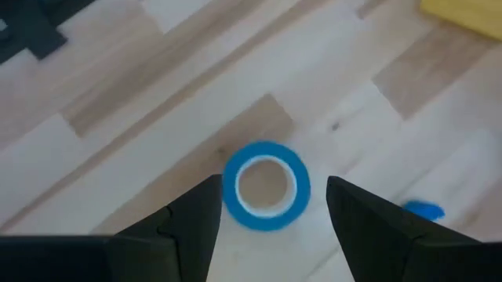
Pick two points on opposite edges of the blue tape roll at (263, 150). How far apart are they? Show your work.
Real span: about 6.1 cm
Edge pixels: (266, 141), (266, 230)
Apparent span = 230 - 141 = 89 px
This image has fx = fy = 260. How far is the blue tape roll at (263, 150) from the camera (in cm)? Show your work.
Depth = focal length * real span / apparent span = 260 * 6.1 / 89 = 17.8 cm
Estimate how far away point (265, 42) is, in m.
0.205
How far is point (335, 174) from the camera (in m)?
0.202
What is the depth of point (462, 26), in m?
0.217
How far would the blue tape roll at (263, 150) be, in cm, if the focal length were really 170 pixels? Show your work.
Depth = focal length * real span / apparent span = 170 * 6.1 / 89 = 11.7 cm
